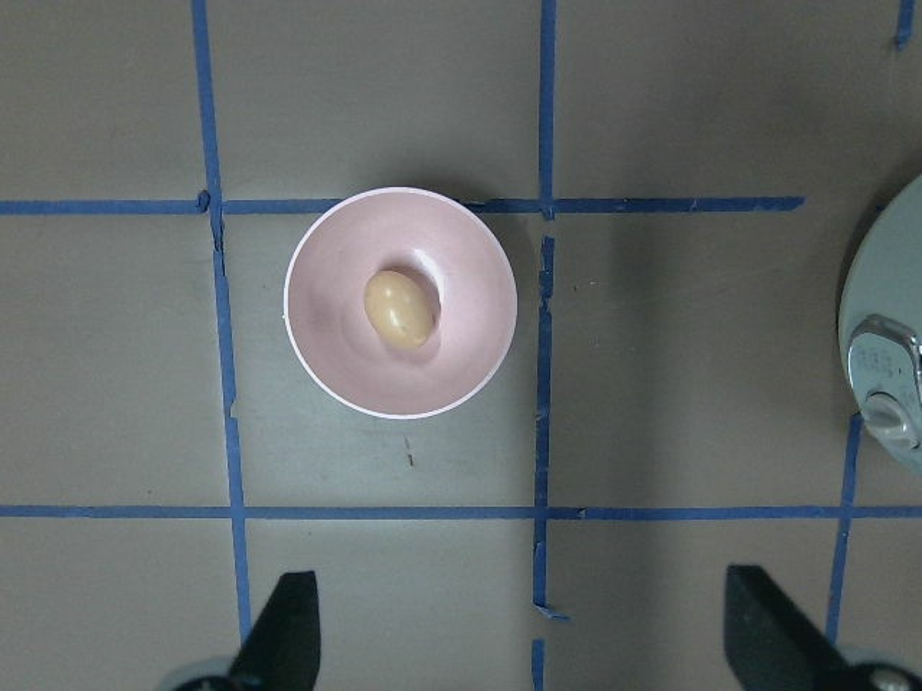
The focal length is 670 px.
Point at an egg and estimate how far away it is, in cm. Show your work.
Location: (398, 310)
Opposite edges: (379, 272), (417, 348)
Size in pixels = √((417 − 379)² + (348 − 272)²) = 85 px
True size ≈ 5.9 cm
Depth = focal length × true size ÷ size in pixels = 670 × 5.9 ÷ 85 = 46.5 cm
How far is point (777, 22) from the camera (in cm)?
45.2
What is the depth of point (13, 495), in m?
0.529
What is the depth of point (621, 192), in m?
0.477
